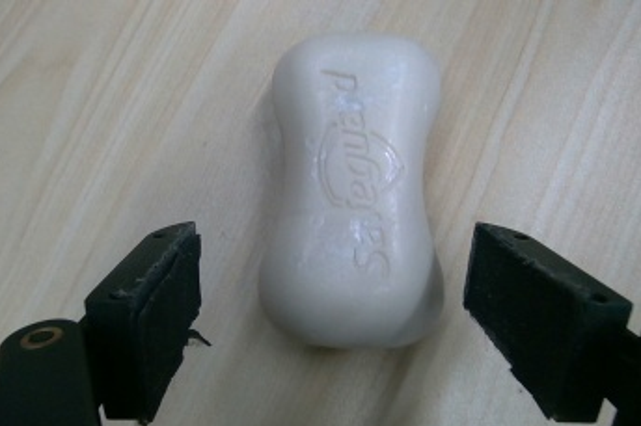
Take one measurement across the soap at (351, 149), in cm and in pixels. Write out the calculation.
Physical size ≈ 8.9 cm
Edges: (351, 34), (351, 348)
Size in pixels = 348 - 34 = 314 px
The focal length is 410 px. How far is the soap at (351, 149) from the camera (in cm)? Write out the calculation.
Depth = focal length * physical size / size in pixels = 410 * 8.9 / 314 = 11.6 cm
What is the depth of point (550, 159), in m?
0.134
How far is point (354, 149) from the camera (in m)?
0.109
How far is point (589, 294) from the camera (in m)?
0.065
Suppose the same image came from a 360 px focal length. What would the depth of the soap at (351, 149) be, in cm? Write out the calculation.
Depth = focal length * physical size / size in pixels = 360 * 8.9 / 314 = 10.2 cm
